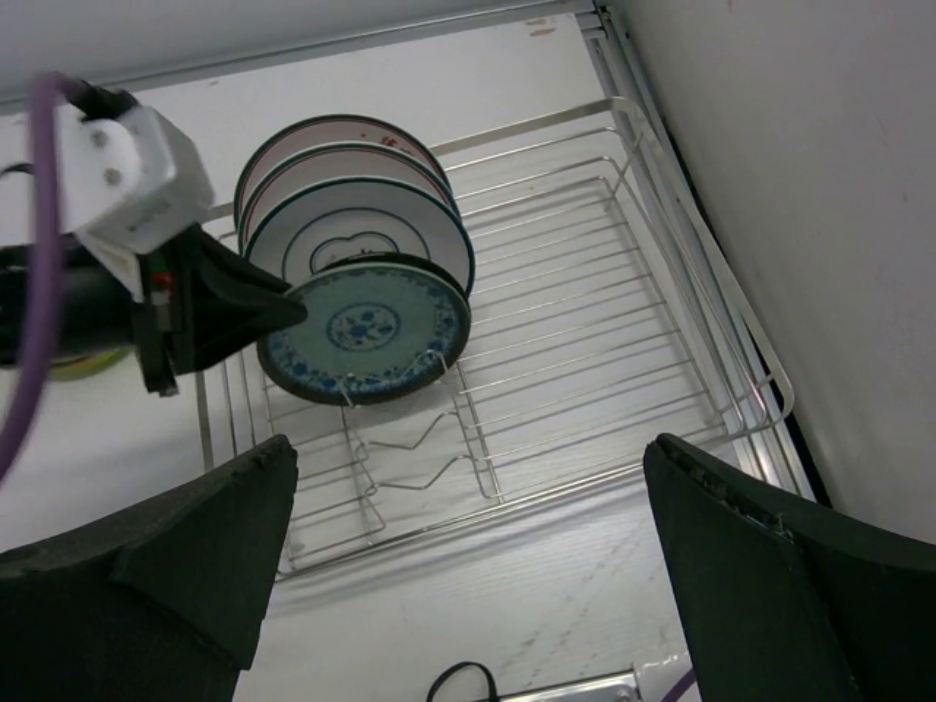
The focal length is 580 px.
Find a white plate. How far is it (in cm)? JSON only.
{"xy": [340, 218], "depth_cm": 42.3}
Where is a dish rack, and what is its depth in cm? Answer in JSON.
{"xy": [606, 344], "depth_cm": 52.3}
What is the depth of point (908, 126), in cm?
33.5
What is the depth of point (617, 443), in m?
0.487
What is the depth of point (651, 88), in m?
0.667
